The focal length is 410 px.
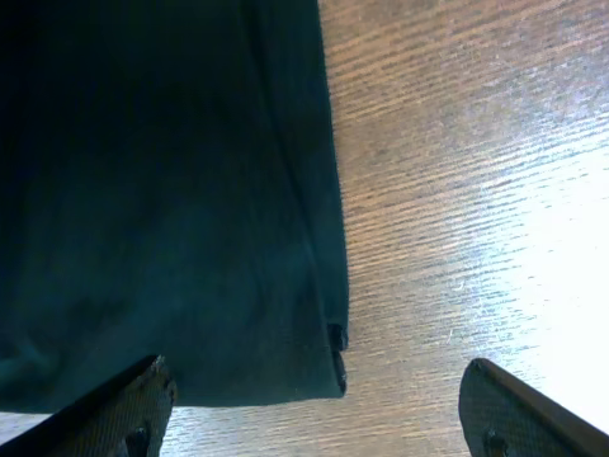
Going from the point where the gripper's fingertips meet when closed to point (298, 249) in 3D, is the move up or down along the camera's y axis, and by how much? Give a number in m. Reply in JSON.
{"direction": "up", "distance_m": 0.027}

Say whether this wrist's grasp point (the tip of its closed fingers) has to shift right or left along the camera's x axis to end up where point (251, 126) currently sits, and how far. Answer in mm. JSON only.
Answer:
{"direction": "left", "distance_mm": 21}

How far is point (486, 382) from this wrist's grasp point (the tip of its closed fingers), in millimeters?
37

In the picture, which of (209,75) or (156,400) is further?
(209,75)

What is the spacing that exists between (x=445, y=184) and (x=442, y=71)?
3.8cm

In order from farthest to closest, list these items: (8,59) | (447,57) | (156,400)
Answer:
1. (8,59)
2. (447,57)
3. (156,400)

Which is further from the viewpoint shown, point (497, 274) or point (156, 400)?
point (497, 274)

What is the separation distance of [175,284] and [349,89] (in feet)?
0.338

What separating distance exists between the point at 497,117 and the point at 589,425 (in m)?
0.099

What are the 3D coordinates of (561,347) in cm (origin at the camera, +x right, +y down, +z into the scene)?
(10.1, 4.7, 15.8)

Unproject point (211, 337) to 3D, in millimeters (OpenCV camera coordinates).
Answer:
(-39, 46, 175)

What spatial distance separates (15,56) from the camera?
0.148m

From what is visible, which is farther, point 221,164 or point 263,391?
point 263,391

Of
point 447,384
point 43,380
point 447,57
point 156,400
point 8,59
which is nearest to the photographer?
point 156,400

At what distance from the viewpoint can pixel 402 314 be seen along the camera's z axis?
0.536 feet

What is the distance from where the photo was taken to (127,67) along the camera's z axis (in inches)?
5.67

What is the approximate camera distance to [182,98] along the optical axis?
0.477ft

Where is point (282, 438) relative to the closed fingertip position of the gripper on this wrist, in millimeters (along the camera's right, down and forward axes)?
(-13, 66, 102)

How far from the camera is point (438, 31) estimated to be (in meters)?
0.127

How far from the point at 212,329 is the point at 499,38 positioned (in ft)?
0.491

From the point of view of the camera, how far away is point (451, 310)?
160 mm

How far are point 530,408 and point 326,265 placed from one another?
98mm

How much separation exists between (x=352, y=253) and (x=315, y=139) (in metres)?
0.045

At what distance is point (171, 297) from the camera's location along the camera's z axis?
17.3 cm

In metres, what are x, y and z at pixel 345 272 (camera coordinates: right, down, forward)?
(0.016, 0.017, 0.160)

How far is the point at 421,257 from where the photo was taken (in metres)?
0.154

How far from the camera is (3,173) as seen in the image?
167mm
